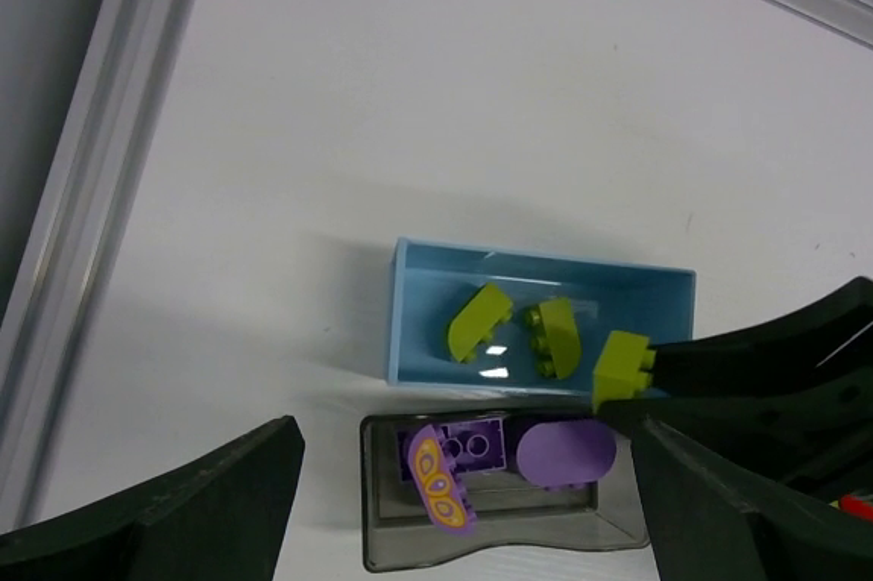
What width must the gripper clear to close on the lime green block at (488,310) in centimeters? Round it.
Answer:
about 2 centimetres
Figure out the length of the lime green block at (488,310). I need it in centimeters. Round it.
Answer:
about 5 centimetres
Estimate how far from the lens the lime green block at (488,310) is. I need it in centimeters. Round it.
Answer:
about 34 centimetres
